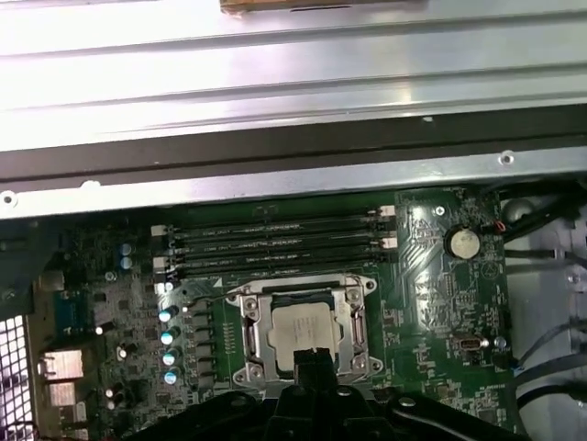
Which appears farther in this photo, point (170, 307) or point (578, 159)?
point (170, 307)

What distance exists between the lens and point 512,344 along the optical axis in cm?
26.3

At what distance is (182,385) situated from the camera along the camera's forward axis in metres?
0.247

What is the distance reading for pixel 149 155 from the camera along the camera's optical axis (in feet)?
0.320

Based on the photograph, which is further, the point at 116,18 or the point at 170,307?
the point at 116,18

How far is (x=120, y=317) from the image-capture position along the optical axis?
0.247m

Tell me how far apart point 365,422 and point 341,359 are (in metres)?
0.151

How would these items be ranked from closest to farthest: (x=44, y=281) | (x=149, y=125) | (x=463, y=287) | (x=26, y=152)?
1. (x=26, y=152)
2. (x=44, y=281)
3. (x=463, y=287)
4. (x=149, y=125)

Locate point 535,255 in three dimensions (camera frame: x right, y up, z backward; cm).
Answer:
(18.0, -2.3, -26.6)

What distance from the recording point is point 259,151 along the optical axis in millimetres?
98

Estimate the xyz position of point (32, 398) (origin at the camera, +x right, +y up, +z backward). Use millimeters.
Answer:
(-151, -101, -210)

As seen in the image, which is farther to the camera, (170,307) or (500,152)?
(170,307)

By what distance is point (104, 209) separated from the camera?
9.9cm

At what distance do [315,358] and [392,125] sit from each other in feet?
0.307

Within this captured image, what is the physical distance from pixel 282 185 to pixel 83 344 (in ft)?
0.650

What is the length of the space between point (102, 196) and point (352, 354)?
0.195 m

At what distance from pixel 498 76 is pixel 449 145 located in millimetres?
230

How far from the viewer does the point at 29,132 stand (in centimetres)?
26.9

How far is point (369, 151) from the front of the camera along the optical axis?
0.099 m

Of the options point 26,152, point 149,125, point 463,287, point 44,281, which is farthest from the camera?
point 149,125

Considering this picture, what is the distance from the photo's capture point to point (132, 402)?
0.804 feet

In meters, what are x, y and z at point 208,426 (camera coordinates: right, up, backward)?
(-0.022, -0.054, -0.096)

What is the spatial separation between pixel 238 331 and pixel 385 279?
10.7 centimetres
